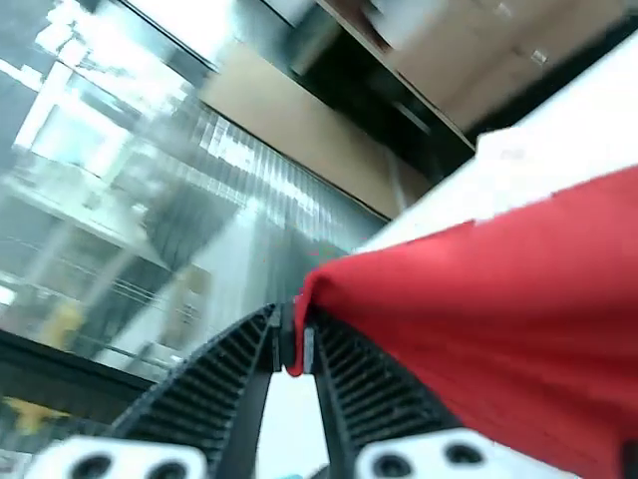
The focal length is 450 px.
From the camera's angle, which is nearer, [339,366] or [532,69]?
[339,366]

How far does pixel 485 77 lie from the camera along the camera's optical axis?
132.4 centimetres

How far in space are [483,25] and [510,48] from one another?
0.108 m

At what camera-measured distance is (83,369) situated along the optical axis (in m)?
0.630

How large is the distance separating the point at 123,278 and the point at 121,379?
356 mm

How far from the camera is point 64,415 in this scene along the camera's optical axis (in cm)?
63.1

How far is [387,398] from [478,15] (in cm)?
132.8

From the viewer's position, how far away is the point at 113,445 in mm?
73

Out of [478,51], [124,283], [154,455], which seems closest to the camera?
[154,455]

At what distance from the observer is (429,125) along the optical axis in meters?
2.147

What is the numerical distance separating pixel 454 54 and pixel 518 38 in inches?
6.85

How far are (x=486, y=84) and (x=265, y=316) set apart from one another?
141.2 centimetres

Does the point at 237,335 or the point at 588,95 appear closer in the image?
the point at 237,335

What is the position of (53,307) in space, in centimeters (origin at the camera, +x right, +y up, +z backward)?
(-47.5, -12.1, -81.0)

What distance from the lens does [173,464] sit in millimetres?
71

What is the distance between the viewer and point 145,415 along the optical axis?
8.3cm

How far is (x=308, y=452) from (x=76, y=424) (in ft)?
1.102

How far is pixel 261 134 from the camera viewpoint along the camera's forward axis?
1578 mm

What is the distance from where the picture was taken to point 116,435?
3.07 inches

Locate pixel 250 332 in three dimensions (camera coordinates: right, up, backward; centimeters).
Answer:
(-1.7, -2.4, -11.5)

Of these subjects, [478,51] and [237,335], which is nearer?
[237,335]

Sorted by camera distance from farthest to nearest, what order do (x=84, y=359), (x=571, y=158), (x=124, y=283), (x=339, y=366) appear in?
1. (x=124, y=283)
2. (x=84, y=359)
3. (x=571, y=158)
4. (x=339, y=366)

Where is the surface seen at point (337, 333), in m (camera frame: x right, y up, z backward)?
(0.005, -0.023, -0.112)
